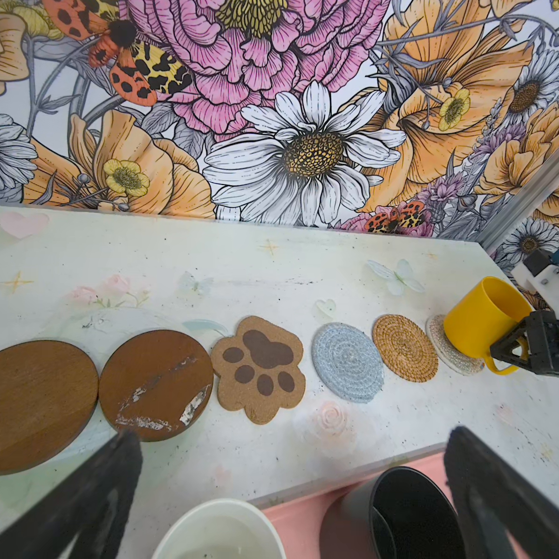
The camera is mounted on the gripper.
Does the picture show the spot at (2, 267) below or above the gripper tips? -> above
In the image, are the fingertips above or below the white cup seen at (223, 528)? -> above
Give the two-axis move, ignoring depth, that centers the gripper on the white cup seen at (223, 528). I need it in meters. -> left: 0.048 meters, down: 0.160 meters
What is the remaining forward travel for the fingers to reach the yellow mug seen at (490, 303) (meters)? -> approx. 0.301 meters
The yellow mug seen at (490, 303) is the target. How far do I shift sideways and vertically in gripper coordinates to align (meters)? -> right: 0.274 meters, down: 0.145 meters
